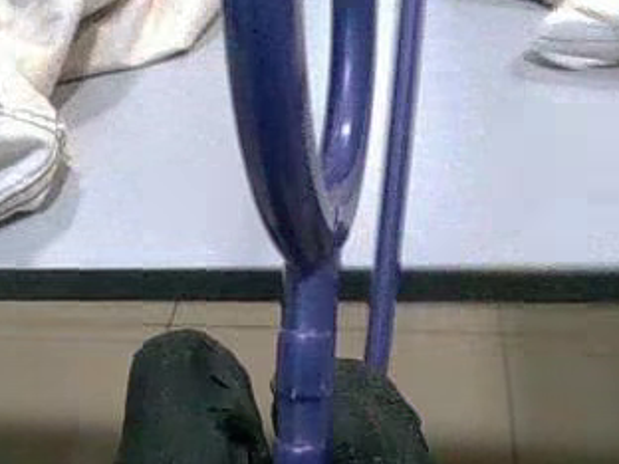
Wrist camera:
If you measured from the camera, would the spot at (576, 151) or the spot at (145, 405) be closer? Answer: spot at (145, 405)
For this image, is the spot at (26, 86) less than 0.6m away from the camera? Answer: yep
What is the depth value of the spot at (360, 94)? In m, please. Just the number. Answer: 0.090
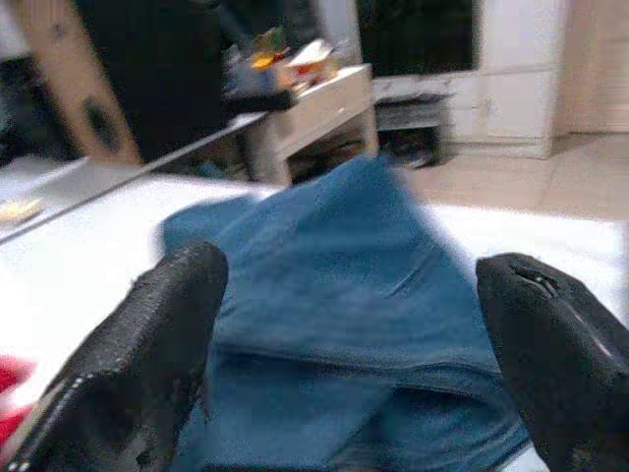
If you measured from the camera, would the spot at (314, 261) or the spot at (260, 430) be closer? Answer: spot at (260, 430)
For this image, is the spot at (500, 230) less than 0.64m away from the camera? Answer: yep
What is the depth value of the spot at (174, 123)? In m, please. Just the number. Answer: 0.817
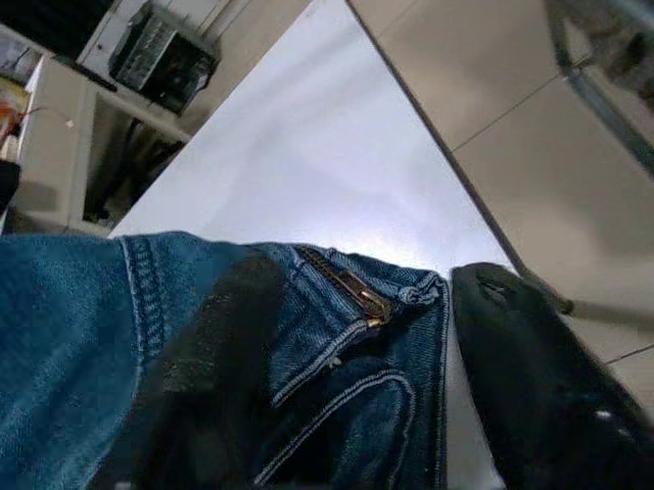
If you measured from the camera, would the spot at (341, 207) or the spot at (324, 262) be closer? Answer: spot at (324, 262)
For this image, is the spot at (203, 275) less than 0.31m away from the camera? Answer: yep
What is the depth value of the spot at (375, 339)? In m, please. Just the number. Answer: 0.105
